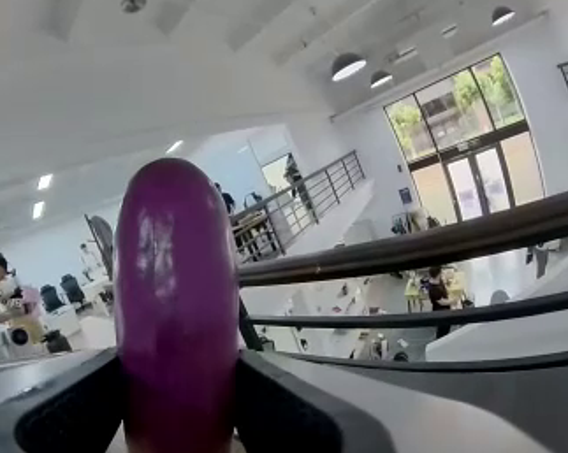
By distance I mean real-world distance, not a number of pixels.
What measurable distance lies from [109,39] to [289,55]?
3700 millimetres

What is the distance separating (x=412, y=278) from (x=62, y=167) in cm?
664.6

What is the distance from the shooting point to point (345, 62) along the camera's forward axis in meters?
3.395

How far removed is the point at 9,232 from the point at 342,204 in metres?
8.265

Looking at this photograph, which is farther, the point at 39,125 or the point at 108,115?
the point at 108,115

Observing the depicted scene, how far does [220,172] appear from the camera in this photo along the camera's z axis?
655.9 cm

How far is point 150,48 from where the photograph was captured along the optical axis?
2.782 metres

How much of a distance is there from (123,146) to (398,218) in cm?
723.1

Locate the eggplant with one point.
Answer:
[174,348]

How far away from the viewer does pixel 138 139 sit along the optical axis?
8.060ft

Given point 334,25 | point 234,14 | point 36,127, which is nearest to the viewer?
point 36,127

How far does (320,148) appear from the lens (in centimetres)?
650.0

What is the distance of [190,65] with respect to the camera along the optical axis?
3315 millimetres

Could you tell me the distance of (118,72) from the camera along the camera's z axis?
7.738ft

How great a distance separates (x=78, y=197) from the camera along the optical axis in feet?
17.717

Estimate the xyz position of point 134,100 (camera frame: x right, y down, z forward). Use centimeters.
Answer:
(-156.8, -145.4, 248.2)

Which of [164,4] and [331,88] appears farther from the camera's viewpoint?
[331,88]

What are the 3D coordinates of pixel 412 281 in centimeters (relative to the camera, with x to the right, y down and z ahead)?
(280.5, 115.1, 593.6)
